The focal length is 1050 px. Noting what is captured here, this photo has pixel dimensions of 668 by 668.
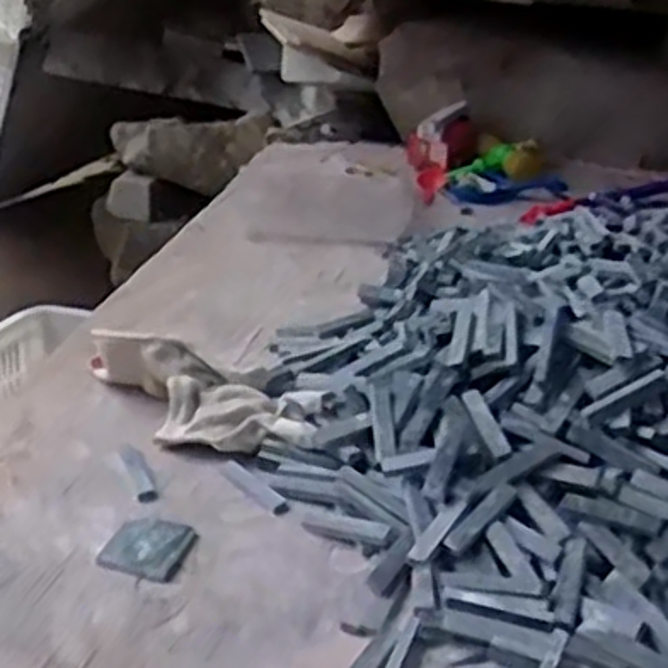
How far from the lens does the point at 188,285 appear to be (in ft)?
3.277

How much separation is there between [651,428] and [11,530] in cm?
43.1

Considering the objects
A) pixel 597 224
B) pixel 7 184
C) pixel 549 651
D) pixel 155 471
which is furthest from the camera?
pixel 7 184

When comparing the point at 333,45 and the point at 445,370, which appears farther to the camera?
the point at 333,45

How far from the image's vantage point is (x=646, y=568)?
0.643 metres

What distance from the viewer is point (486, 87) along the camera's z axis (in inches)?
55.39

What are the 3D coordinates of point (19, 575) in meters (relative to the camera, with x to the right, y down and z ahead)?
(-0.196, 0.150, 0.666)

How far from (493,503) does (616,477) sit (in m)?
0.086

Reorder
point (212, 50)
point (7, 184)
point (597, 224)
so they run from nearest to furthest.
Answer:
1. point (597, 224)
2. point (212, 50)
3. point (7, 184)

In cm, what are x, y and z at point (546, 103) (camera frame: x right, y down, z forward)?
(28.5, -31.0, 139.7)

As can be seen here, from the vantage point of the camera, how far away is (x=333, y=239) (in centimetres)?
113.5

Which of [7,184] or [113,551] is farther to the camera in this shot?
[7,184]

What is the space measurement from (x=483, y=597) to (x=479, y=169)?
30.57 inches

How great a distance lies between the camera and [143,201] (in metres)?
1.542

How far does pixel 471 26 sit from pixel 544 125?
173 mm

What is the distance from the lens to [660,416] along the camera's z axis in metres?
0.715

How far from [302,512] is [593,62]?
79.5 centimetres

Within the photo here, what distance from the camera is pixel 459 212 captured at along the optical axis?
1.201 m

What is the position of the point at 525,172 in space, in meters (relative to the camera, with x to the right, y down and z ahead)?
(0.239, -0.201, 1.303)

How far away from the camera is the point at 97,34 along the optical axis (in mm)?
1544

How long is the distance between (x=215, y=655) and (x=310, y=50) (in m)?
0.967

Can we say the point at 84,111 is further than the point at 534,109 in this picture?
Yes

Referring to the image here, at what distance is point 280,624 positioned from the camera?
0.641 meters
